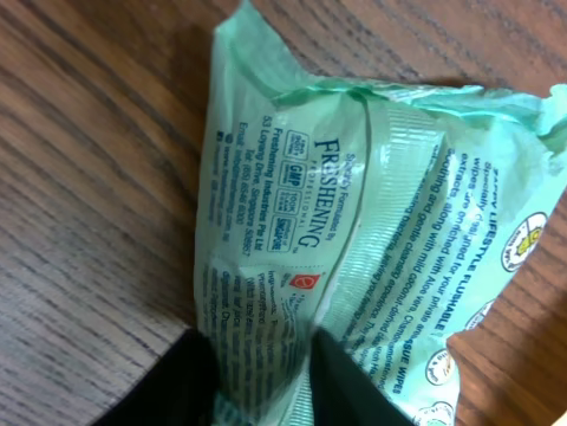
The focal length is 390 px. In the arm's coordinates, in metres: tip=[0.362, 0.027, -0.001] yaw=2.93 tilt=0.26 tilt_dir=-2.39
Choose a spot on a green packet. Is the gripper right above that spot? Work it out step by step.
Green packet: at (382, 185)
Going straight down, the gripper lands at: (255, 350)
Gap right in the picture ≈ 0.027 m
Gap up in the picture ≈ 0.042 m
Picture right, in the arm's axes = (cos(yaw), sin(yaw)) = (cos(2.93), sin(2.93)) = (-0.978, 0.210)
Picture up, in the arm's axes = (-sin(yaw), cos(yaw)) = (-0.210, -0.978)
Move = gap right · picture right + gap up · picture up = 0.027 · (-0.978, 0.210) + 0.042 · (-0.210, -0.978) = (-0.035, -0.035) m
New position = tip + move = (0.362, 0.027) + (-0.035, -0.035) = (0.327, -0.008) m
Distance to move = √((-0.035)² + (-0.035)²) = 0.049 m
Lined up (within 0.02 m)? 0.049 ≥ 0.02, so no
